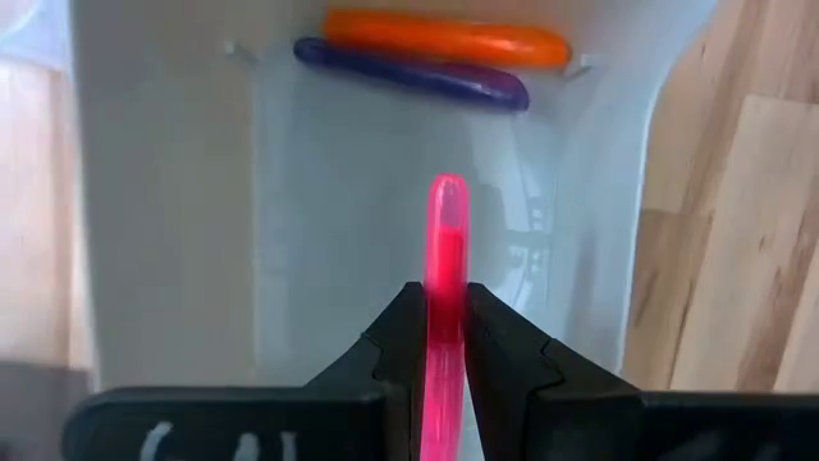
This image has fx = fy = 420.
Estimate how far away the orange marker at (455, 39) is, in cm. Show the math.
Physical size ≈ 9.3 cm
Endpoints: (324, 25), (571, 52)
Apparent size = √((571 - 324)² + (52 - 25)²) = 248 px
Distance = focal length · physical size / apparent size = 420 · 9.3 / 248 = 15.8 cm
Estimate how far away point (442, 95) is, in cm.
15.8
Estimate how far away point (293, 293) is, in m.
0.171
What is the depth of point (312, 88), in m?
0.158
